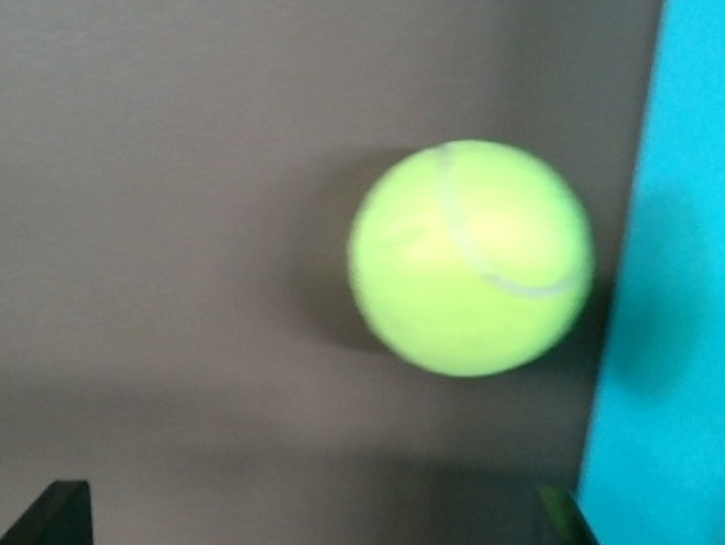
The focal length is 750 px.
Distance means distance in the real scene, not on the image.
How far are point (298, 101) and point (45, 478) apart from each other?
0.143m

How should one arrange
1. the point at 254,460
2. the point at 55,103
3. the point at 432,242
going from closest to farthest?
the point at 432,242, the point at 55,103, the point at 254,460

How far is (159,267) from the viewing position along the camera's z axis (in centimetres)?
23.1

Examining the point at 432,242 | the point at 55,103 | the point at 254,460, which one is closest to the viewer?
the point at 432,242

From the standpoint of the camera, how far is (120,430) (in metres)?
0.239

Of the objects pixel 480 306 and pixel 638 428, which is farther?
pixel 638 428

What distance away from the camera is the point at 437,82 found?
0.230 m

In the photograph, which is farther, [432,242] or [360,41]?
[360,41]

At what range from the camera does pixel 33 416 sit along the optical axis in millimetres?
236

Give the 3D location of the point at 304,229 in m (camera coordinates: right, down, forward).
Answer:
(-0.018, -0.014, 0.234)

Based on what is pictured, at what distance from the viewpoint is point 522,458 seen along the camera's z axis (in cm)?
25.5

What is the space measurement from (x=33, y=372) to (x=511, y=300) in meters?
0.148

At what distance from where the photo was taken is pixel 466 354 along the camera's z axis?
202 millimetres

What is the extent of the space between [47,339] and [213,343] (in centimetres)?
5.1

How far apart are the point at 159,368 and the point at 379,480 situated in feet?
0.265

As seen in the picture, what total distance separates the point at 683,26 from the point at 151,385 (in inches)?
7.79

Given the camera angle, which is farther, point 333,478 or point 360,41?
point 333,478

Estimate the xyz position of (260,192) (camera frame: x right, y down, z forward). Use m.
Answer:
(-0.032, -0.025, 0.230)

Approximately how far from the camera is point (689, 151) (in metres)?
0.210

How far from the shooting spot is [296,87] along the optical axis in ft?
0.741

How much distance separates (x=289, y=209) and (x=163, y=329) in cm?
5.4

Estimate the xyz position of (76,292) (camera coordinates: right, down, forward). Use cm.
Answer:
(-8.8, 0.6, 23.0)

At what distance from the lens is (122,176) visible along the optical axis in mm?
225
